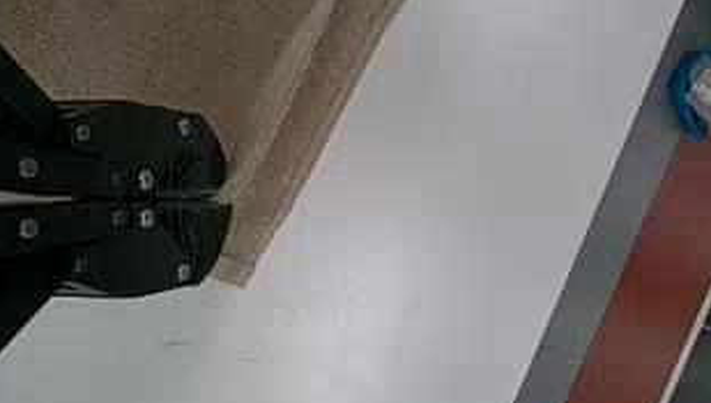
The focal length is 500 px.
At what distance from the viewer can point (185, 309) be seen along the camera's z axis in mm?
292

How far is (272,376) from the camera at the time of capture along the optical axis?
1.077 ft

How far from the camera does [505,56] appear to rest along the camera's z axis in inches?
13.91

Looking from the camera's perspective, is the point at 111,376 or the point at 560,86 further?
the point at 560,86

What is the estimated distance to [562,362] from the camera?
1.950 m

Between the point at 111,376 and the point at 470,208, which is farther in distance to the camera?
the point at 470,208

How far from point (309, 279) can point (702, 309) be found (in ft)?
9.267

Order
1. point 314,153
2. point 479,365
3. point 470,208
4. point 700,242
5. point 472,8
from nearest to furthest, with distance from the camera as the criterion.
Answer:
point 314,153 → point 472,8 → point 470,208 → point 479,365 → point 700,242

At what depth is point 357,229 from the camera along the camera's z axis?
0.331 meters

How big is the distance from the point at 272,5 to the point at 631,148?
190.3 centimetres

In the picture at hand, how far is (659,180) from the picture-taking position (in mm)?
1955

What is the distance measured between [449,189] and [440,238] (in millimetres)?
37

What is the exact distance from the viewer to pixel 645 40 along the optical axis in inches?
16.64

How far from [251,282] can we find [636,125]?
1892 millimetres

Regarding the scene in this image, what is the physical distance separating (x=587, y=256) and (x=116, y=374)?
1886mm

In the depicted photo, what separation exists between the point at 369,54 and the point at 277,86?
0.217ft

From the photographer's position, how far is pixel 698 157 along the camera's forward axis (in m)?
2.055

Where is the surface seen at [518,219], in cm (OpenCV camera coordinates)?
(13.5, 1.5, 40.1)

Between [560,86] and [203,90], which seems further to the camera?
[560,86]

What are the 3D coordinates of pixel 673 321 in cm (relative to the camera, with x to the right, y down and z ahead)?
(154.9, 58.6, 230.0)

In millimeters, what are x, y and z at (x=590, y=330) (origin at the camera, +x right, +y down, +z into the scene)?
(969, 533, 1983)

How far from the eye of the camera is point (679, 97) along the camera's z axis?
5.795 feet

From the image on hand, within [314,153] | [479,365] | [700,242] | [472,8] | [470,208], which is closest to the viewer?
[314,153]
